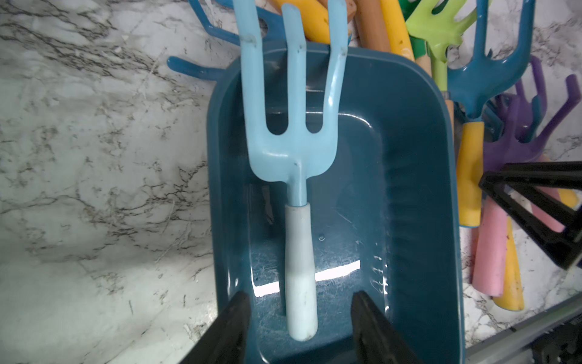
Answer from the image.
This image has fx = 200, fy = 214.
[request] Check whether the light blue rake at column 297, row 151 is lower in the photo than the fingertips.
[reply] Nope.
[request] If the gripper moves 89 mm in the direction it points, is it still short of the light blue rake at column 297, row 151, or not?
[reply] nope
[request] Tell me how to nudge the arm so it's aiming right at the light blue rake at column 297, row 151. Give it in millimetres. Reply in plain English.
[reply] The sideways and vertical offset from the gripper's axis to the light blue rake at column 297, row 151 is 0 mm right and 50 mm up.
